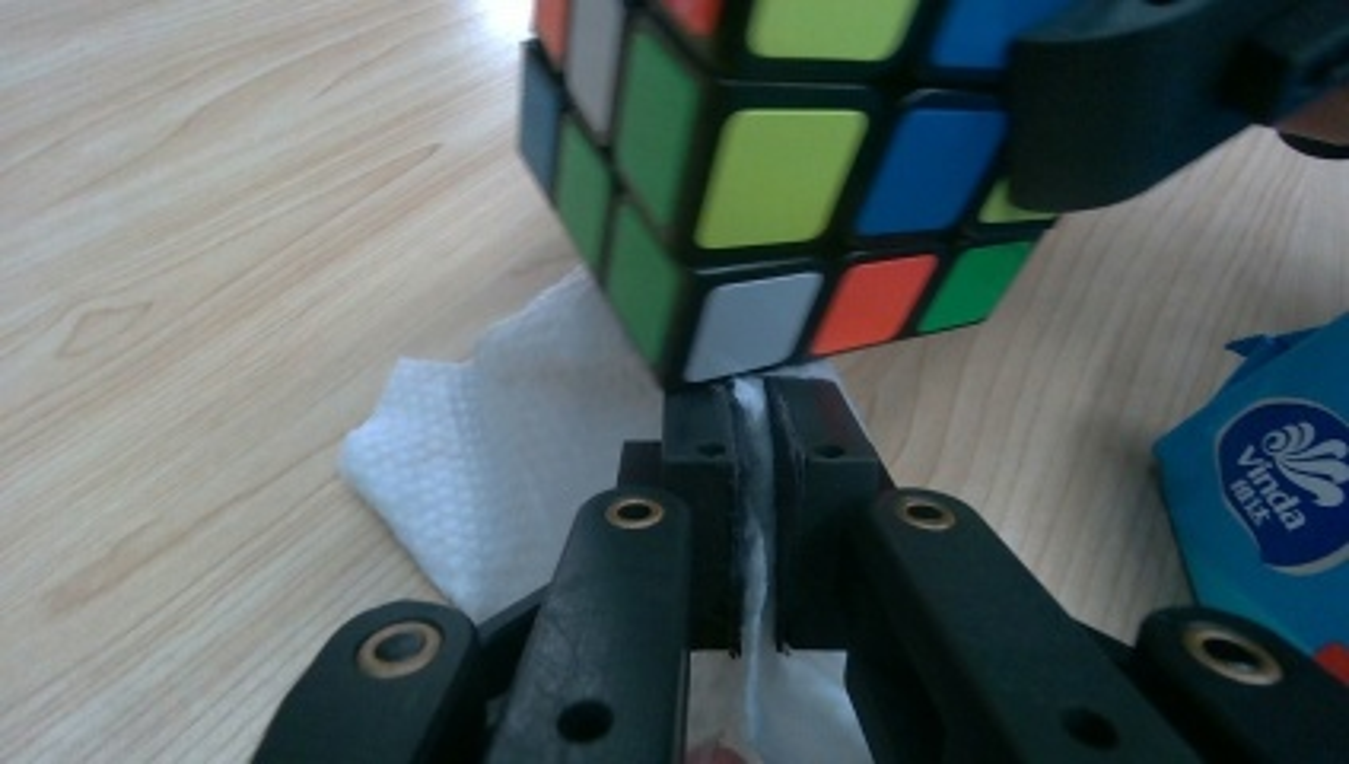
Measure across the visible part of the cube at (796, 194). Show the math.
Actual size ~ 6.1 cm
Edges: (545, 194), (1003, 194)
Size in the image = 1003 - 545 = 458 px
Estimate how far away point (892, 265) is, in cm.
8.2
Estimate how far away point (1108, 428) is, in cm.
18.1
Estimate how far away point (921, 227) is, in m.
0.079
